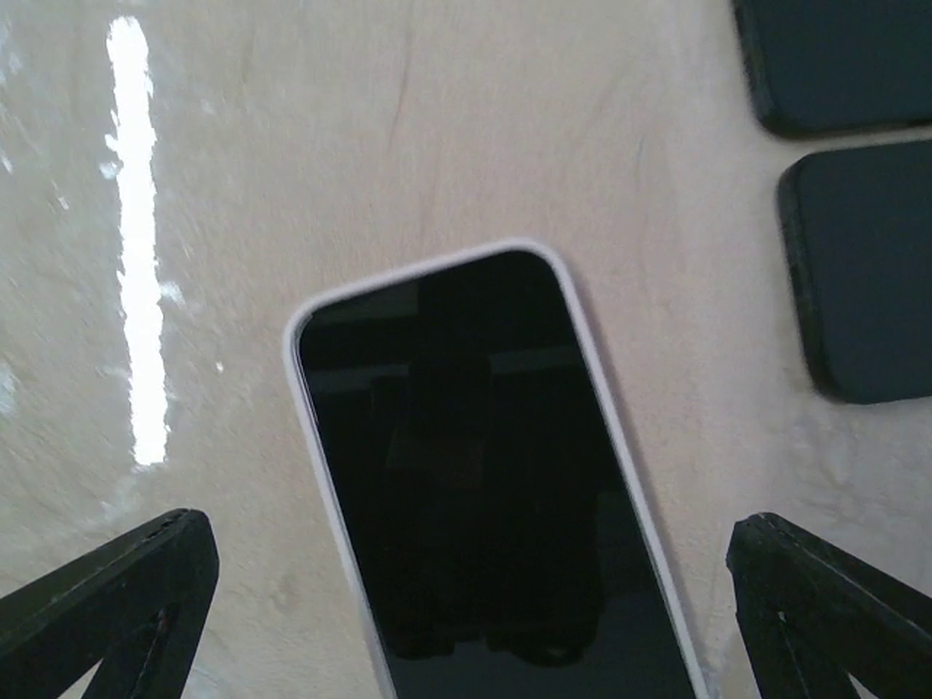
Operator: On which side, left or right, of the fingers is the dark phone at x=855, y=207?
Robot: right
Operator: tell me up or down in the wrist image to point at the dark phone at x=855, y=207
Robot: up
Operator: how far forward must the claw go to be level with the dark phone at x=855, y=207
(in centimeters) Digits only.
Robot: 8.7
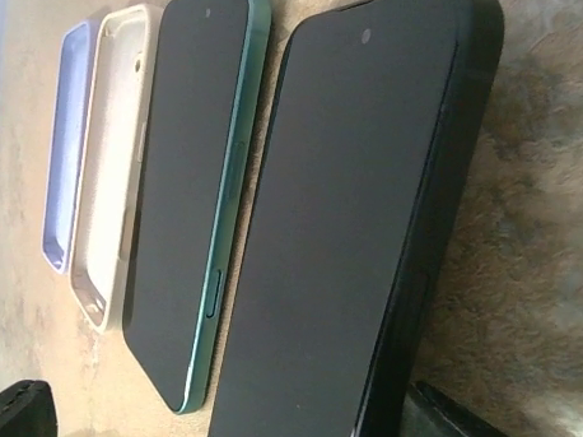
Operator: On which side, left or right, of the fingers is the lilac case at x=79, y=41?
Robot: left
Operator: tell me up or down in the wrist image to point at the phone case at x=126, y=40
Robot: up
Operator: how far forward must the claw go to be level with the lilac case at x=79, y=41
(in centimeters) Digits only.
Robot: 26.4
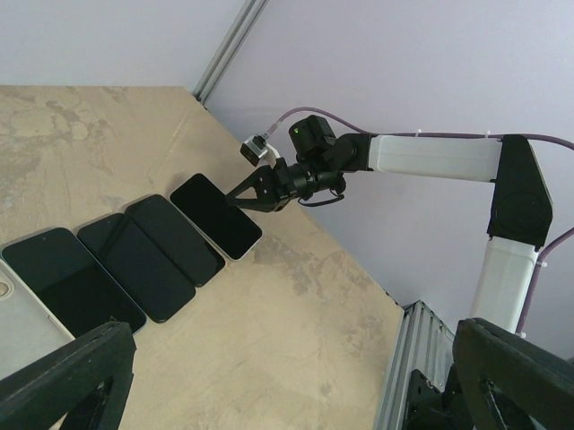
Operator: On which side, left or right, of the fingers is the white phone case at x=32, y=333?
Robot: left
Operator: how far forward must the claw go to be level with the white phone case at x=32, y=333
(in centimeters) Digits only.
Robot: 16.2
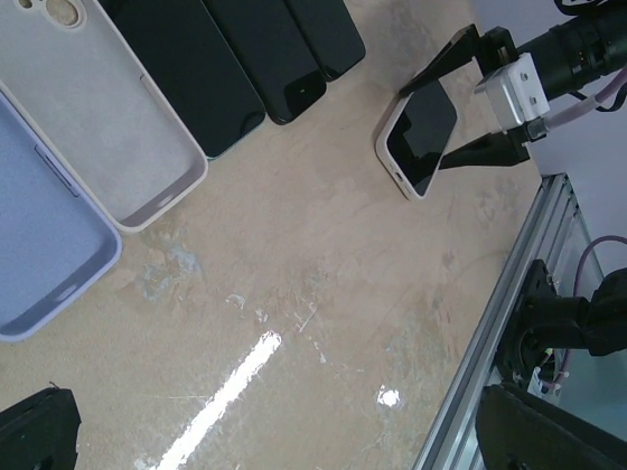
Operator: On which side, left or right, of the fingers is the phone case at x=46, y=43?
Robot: left
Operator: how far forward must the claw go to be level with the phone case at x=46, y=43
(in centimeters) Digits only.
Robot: 18.0
